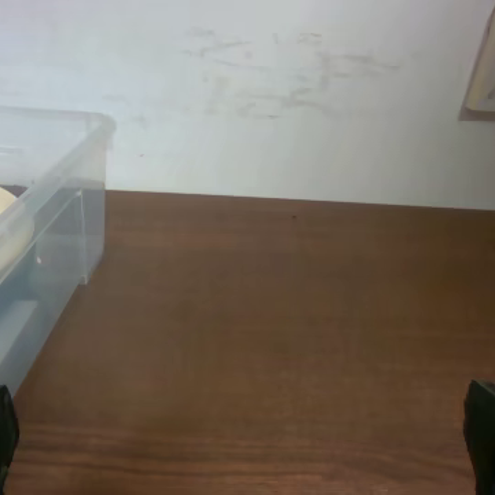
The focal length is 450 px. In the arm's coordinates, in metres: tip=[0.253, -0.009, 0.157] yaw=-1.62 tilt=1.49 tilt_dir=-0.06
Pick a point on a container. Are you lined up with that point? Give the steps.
Container: at (0, 261)
Going straight down, the gripper lands: below the picture
Gap right in the picture ≈ -0.119 m
Gap up in the picture ≈ 0.137 m
Picture right, in the arm's axes = (cos(yaw), sin(yaw)) = (cos(-1.62), sin(-1.62)) = (-0.049, -0.999)
Picture up, in the arm's axes = (-sin(yaw), cos(yaw)) = (0.999, -0.049)
Move = gap right × picture right + gap up × picture up = -0.119 × (-0.049, -0.999) + 0.137 × (0.999, -0.049) = (0.143, 0.112) m
New position = tip + move = (0.253, -0.009) + (0.143, 0.112) = (0.396, 0.103) m
Distance to move = √(0.143² + 0.112²) = 0.182 m
Lined up (within 0.02 m)? 0.182 ≥ 0.02, so no
